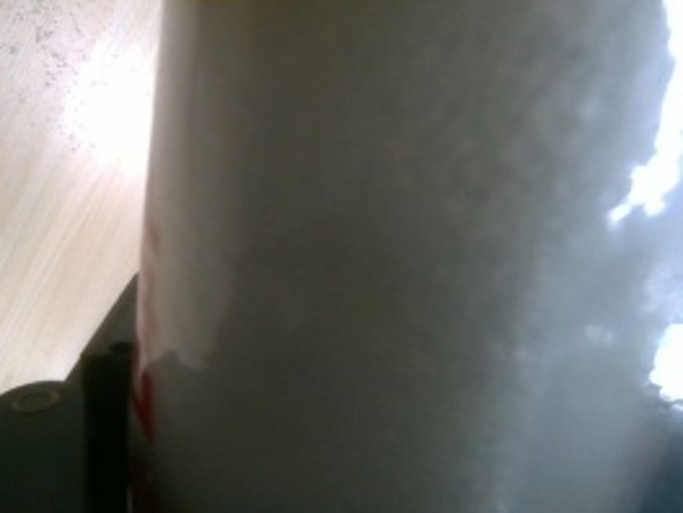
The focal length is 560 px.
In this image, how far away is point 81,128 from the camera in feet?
0.64

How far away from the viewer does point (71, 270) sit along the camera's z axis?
22.1 cm

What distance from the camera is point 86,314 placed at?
0.784 ft

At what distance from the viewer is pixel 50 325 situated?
0.23 m
